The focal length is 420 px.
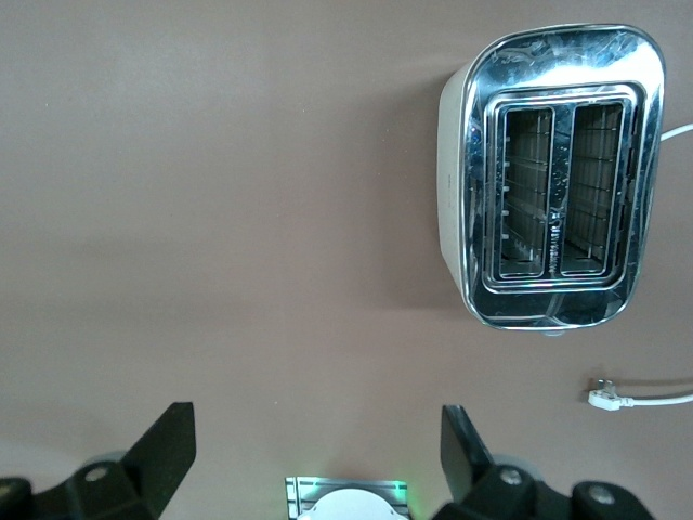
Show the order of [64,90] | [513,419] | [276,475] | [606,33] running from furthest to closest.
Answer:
[276,475] > [513,419] > [64,90] > [606,33]

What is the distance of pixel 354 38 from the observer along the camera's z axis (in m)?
0.48

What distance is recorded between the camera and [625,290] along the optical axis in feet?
1.18

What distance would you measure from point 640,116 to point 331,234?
1.141ft

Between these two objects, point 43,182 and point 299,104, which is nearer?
point 299,104

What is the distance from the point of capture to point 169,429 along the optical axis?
5.10 inches

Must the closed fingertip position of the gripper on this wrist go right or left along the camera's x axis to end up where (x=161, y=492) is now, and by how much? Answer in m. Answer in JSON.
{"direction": "left", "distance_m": 0.045}

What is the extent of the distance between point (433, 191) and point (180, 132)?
328 millimetres

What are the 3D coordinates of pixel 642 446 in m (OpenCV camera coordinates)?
(0.435, 0.275, 0.616)

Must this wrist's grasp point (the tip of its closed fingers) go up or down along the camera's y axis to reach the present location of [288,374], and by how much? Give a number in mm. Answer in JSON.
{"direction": "down", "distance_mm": 107}

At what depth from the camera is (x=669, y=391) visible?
58.6 centimetres

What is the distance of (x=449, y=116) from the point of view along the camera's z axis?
393mm

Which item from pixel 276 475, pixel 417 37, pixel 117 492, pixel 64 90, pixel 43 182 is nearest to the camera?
pixel 117 492

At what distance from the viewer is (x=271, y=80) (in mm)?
501

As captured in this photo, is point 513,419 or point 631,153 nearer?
point 631,153

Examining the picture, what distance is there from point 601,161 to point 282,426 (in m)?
0.55

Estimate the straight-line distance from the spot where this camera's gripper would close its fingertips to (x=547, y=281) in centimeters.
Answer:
27.6

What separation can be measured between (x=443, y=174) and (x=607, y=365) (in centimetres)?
37.8

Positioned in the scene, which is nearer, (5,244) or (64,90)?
(64,90)

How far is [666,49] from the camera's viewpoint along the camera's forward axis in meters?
0.47

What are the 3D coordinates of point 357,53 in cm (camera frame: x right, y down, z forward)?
(1.0, -24.2, 48.6)

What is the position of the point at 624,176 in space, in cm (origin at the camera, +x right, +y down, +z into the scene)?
(22.2, -6.9, 33.5)

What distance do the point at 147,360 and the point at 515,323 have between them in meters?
0.53

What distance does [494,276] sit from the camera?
14.47 inches

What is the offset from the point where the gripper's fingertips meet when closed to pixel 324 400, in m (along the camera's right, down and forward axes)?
(-0.027, 0.149, 0.466)

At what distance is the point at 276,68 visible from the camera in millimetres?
496

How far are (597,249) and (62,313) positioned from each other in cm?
69.7
